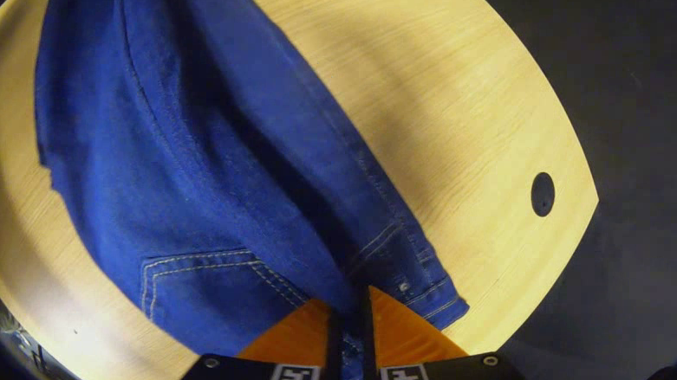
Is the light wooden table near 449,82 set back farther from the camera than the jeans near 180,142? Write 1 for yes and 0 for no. 1
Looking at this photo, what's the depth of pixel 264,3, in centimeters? Approximately 16.8 centimeters.
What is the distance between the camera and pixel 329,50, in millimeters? Approximately 187 millimeters.
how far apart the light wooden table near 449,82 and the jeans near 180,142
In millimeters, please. Approximately 226 millimeters.
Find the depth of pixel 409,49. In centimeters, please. Approximately 21.2 centimeters.
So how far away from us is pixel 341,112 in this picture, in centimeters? Approximately 18.2 centimeters.
